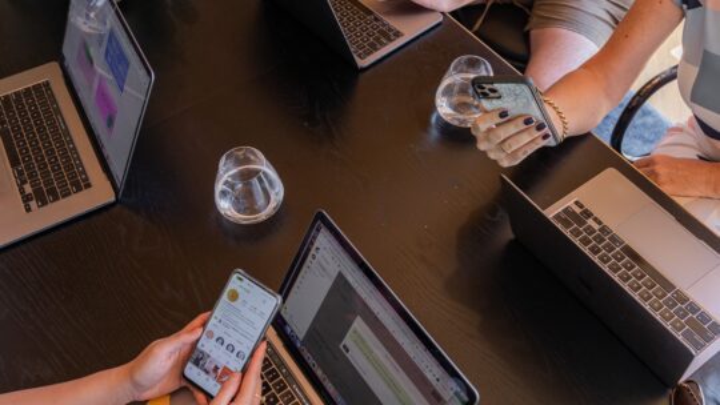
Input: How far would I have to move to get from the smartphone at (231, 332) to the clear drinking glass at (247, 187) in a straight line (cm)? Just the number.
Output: 23.6
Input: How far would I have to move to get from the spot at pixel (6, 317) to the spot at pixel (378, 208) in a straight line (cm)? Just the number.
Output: 49.6
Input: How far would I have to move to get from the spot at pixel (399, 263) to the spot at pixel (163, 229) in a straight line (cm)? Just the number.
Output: 31.9
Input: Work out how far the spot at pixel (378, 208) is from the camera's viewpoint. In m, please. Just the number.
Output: 1.364
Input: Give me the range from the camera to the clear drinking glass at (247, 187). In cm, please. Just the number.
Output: 135.4
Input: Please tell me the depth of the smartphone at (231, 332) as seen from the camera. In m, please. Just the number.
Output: 1.191
